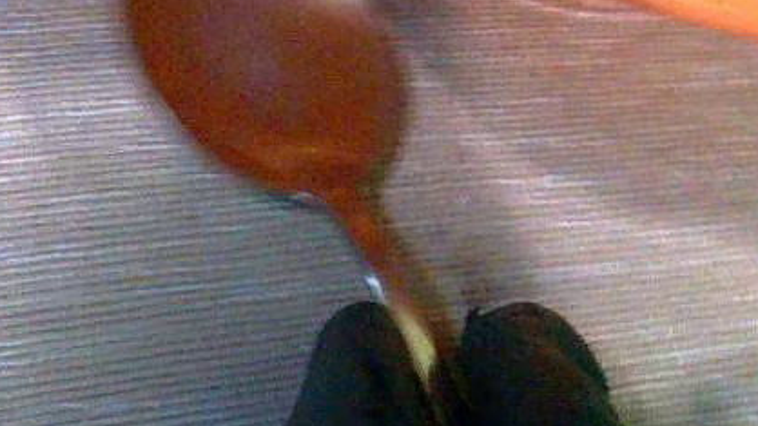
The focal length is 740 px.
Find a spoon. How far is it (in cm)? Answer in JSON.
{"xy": [272, 46], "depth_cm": 10.7}
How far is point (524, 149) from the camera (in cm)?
11.0
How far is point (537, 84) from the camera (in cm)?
11.3
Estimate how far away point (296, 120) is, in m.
0.11
